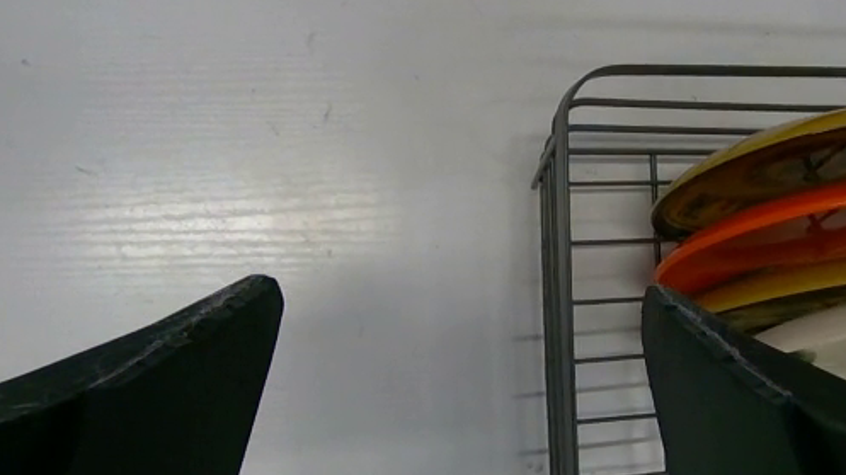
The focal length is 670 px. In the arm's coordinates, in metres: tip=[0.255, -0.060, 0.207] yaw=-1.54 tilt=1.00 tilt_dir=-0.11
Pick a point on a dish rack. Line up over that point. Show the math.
Dish rack: at (617, 147)
Where the gripper would land: (386, 294)
Error right in the picture ≈ 0.124 m
Error up in the picture ≈ 0.081 m
Picture right, in the arm's axes = (cos(yaw), sin(yaw)) = (cos(-1.54), sin(-1.54)) = (0.031, -1.000)
Picture up, in the arm's axes = (-sin(yaw), cos(yaw)) = (1.000, 0.031)
Move = error right * picture right + error up * picture up = 0.124 * (0.031, -1.000) + 0.081 * (1.000, 0.031) = (0.085, -0.121) m
Target = tip + move = (0.255, -0.060) + (0.085, -0.121) = (0.340, -0.181) m
Length of the move = sqrt(0.085^2 + (-0.121)^2) = 0.148 m
Lined up to begin with (within 0.02 m)? 0.148 >= 0.02, so no
